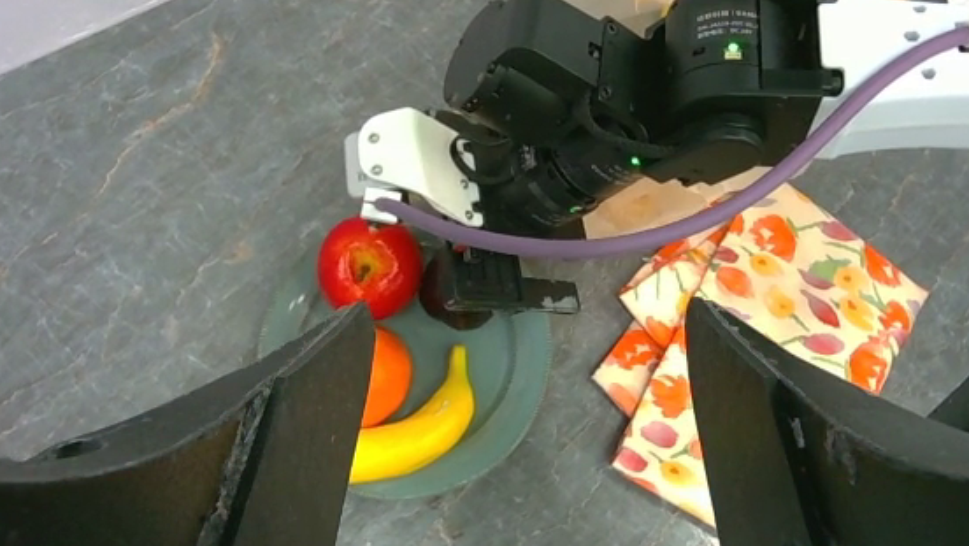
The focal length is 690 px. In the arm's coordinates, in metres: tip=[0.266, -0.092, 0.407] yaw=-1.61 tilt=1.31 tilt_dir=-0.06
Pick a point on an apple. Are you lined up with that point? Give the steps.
Apple: pixel (371, 264)
Going straight down, the gripper lands at: (501, 477)
Offset right in the image ≈ -0.095 m
Offset up in the image ≈ 0.137 m
Image right, in the arm's axes = (cos(yaw), sin(yaw)) = (cos(-1.61), sin(-1.61)) = (-0.039, -0.999)
Image up, in the arm's axes = (-sin(yaw), cos(yaw)) = (0.999, -0.039)
Move = offset right × image right + offset up × image up = -0.095 × (-0.039, -0.999) + 0.137 × (0.999, -0.039) = (0.141, 0.090) m
New position = tip + move = (0.266, -0.092) + (0.141, 0.090) = (0.407, -0.002) m
Length of the move = √(0.141² + 0.090²) = 0.167 m
Lined up (within 0.02 m)? 0.167 ≥ 0.02, so no
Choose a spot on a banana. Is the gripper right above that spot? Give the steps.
Banana: pixel (397, 448)
Going straight down, the gripper lands at: (501, 477)
Offset right in the image ≈ -0.072 m
Offset up in the image ≈ 0.015 m
Image right, in the arm's axes = (cos(yaw), sin(yaw)) = (cos(-1.61), sin(-1.61)) = (-0.039, -0.999)
Image up, in the arm's axes = (-sin(yaw), cos(yaw)) = (0.999, -0.039)
Move = offset right × image right + offset up × image up = -0.072 × (-0.039, -0.999) + 0.015 × (0.999, -0.039) = (0.018, 0.071) m
New position = tip + move = (0.266, -0.092) + (0.018, 0.071) = (0.284, -0.021) m
Length of the move = √(0.018² + 0.071²) = 0.073 m
Lined up (within 0.02 m)? 0.073 ≥ 0.02, so no
